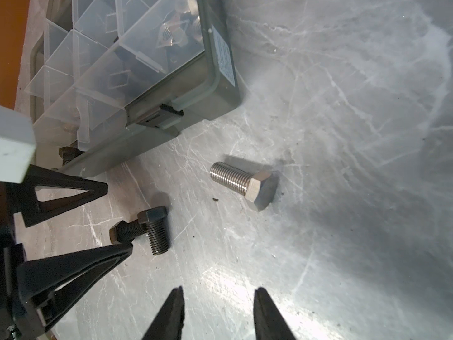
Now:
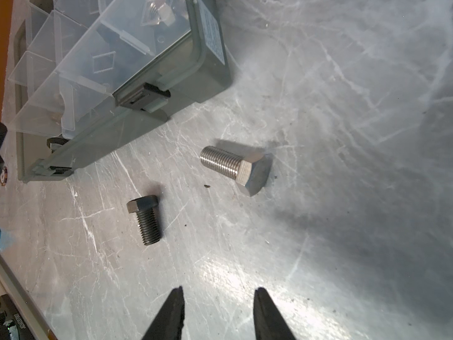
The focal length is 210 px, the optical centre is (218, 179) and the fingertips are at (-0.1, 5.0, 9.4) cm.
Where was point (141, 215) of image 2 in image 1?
[150, 225]
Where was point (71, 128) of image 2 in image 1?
[86, 141]
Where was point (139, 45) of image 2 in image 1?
[153, 64]
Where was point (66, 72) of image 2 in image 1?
[82, 88]
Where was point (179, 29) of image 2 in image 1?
[191, 50]
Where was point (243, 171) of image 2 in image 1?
[252, 188]
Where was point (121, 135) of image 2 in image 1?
[133, 148]
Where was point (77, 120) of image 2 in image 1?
[91, 132]
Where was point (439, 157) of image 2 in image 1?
[438, 182]
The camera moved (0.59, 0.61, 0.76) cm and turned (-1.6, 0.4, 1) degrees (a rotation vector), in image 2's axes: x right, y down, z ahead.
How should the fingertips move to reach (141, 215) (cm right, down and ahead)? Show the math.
Same point in image 1: (150, 225)
Lens distortion: small
Corrected for the turn = (150, 225) rotated by (1.6, -0.4, -1) degrees = (150, 220)
Disparity in x = 150 − 141 = 9 px, too small to triangulate
Depth ≈ 18.6 cm
Right of the camera ≈ -6.8 cm
Down from the camera ≈ 3.0 cm
From the fingertips = (right, down, depth) − fingertips = (-6.8, 3.0, 18.6) − (-0.1, 5.0, 9.4) = (-6.7, -2.0, 9.2) cm
Between the fingers? no
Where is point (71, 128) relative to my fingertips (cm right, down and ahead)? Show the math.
Same point in image 1: (86, 141)
Lens distortion: small
Corrected for the turn = (86, 141) rotated by (1.6, -0.4, -1) degrees = (83, 137)
Disparity in x = 83 − 71 = 12 px
Pixels from centre = 83 − 218 = -135 px
Depth = (focal length × move right − pixels from centre × move ahead) / disparity = (210 × 0.59 − (-135) × 0.76) / 12 = (123.9 − (-102.6)) / 12 = 226.5 / 12 = 18.9 cm
Right of the camera ≈ -13.2 cm
Down from the camera ≈ -4.2 cm
From the fingertips = (right, down, depth) − fingertips = (-13.2, -4.2, 18.9) − (-0.1, 5.0, 9.4) = (-13.1, -9.2, 9.5) cm
Between the fingers? no
